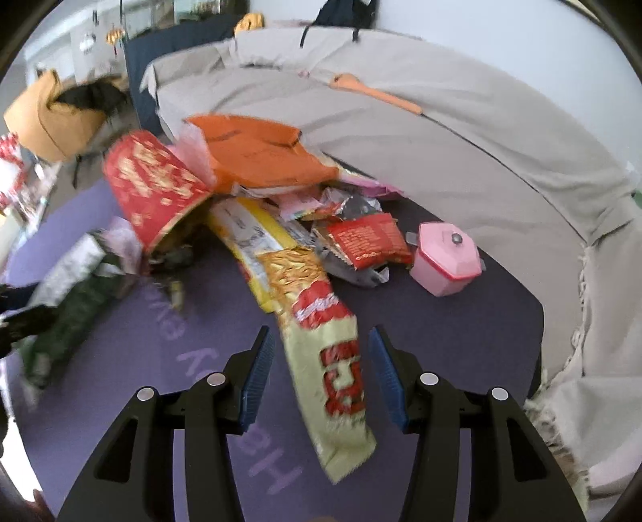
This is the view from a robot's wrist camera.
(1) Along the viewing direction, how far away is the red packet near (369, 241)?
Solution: 18.1 centimeters
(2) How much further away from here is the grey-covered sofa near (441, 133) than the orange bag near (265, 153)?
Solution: 34.3 centimeters
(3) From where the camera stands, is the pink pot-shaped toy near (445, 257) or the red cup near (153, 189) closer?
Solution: the red cup
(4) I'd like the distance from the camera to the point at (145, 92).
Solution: 106.4 centimeters
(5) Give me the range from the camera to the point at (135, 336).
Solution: 14.8 centimeters
